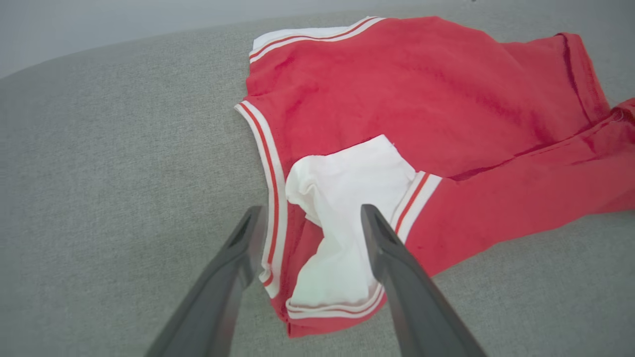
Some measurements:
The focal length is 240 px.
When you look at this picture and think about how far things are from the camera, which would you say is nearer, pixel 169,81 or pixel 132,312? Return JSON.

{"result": "pixel 132,312"}

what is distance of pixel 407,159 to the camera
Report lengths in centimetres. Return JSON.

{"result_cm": 20.7}

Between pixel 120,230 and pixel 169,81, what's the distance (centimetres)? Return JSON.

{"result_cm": 15.1}

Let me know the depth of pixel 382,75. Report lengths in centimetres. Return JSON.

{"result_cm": 23.5}

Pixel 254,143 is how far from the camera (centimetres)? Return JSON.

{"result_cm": 22.1}

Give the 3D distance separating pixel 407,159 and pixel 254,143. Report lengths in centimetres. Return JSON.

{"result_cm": 13.5}

